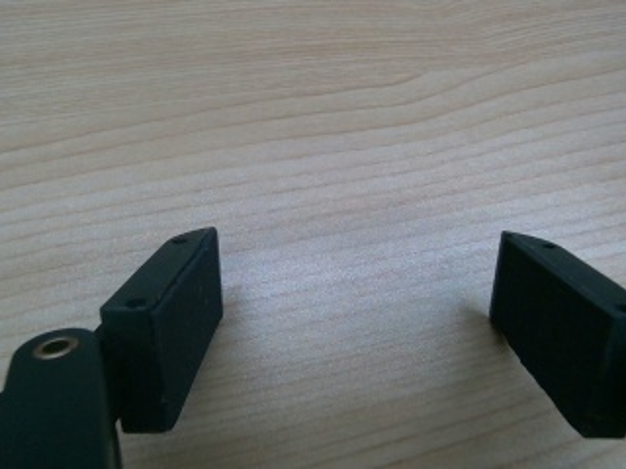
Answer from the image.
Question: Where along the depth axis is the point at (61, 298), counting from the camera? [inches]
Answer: About 4.4 inches from the camera.

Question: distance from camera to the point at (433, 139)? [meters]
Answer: It's 0.139 meters away.

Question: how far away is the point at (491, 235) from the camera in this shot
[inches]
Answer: 4.8 inches from the camera.

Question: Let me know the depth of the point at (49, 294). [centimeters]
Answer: Looks like 11.2 centimeters.

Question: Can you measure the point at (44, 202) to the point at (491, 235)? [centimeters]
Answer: That's roughly 13.2 centimeters.

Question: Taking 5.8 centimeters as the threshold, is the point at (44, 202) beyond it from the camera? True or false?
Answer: true

